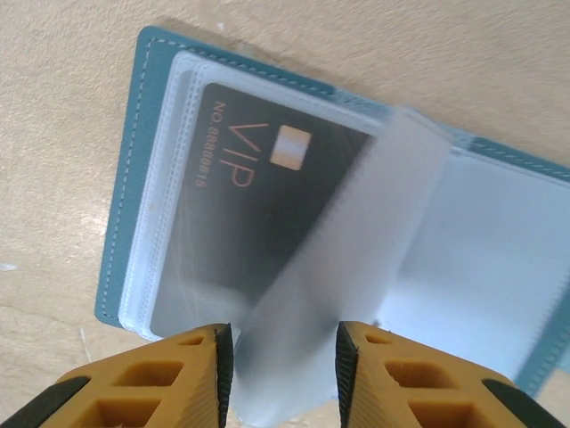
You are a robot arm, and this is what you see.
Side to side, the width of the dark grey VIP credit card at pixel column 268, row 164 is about 0.042 m.
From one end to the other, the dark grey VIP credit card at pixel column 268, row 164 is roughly 0.061 m.
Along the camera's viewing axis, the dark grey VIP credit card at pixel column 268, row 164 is 0.101 m out.
